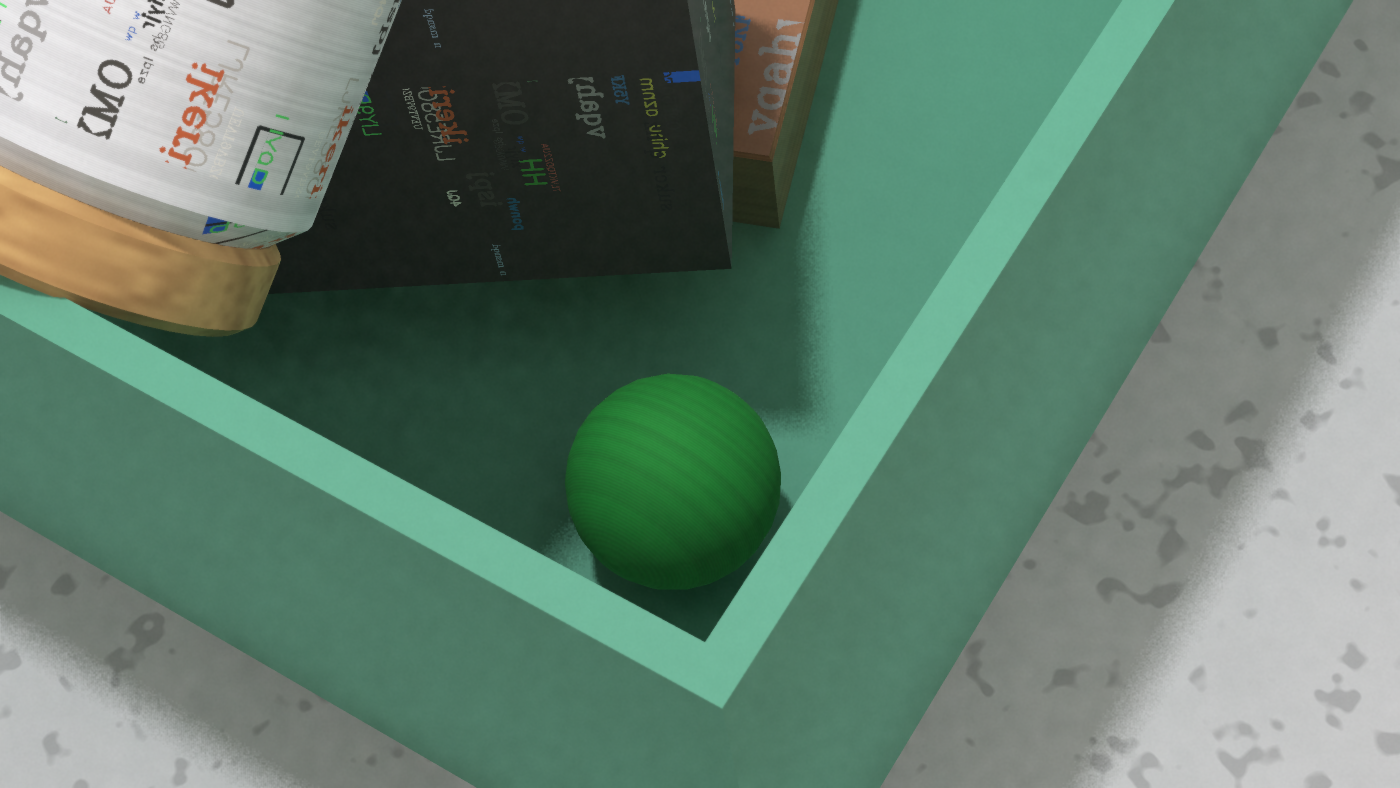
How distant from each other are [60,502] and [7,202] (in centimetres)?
10.1

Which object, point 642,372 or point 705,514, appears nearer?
point 705,514

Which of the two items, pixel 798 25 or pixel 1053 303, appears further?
pixel 798 25

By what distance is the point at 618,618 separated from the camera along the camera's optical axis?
0.339 metres

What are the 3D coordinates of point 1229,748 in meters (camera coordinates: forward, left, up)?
(0.447, -0.096, -0.064)

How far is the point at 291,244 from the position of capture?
45.9 cm

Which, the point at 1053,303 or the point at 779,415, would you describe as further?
the point at 779,415

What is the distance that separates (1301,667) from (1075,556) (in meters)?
0.046

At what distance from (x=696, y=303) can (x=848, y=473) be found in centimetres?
15.7

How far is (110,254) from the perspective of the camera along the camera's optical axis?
37.1 centimetres

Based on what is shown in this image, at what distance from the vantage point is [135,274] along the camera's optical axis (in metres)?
0.373

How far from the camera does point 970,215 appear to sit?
1.651 feet

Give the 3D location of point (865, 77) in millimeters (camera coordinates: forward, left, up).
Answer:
(522, -35, 67)

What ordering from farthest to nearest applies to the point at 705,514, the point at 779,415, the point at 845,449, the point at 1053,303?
the point at 779,415
the point at 705,514
the point at 1053,303
the point at 845,449

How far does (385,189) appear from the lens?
44.5 cm

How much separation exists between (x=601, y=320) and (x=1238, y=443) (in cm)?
12.8

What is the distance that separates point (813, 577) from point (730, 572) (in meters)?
0.112

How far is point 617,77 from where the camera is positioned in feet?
1.378

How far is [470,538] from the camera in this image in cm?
34.7

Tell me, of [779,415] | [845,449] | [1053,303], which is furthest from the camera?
[779,415]

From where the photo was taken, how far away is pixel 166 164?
367mm

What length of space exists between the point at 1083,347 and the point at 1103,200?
0.145 ft

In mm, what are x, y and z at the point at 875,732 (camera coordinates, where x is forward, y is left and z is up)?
(425, -30, -58)
